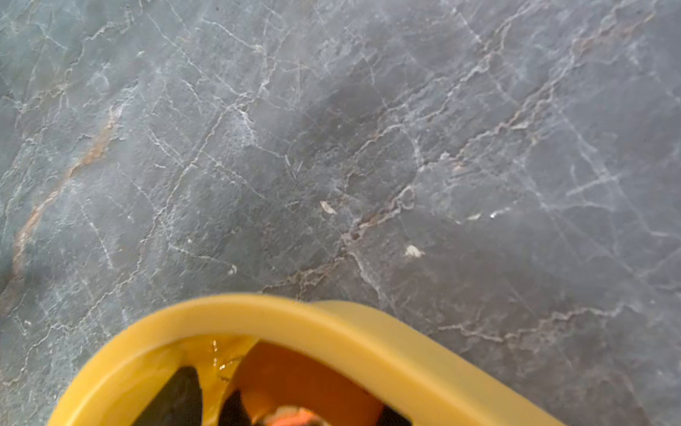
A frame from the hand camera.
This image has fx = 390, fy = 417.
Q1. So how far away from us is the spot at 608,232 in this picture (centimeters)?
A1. 11 centimeters

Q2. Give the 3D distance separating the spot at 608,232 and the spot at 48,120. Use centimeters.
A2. 22 centimeters

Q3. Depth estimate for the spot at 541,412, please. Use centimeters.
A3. 11 centimeters

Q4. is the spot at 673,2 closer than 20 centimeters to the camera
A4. yep

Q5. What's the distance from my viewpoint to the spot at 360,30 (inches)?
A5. 5 inches

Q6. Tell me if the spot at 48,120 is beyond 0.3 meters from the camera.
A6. nope

